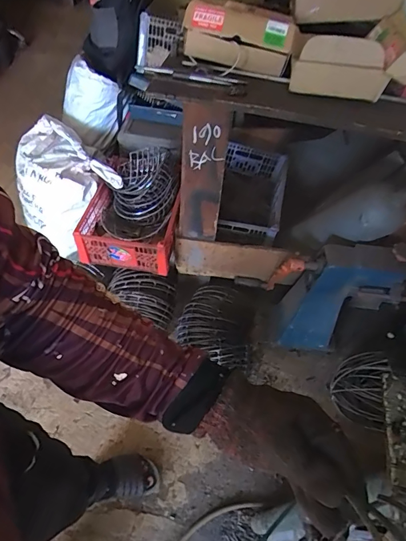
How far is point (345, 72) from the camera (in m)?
0.892
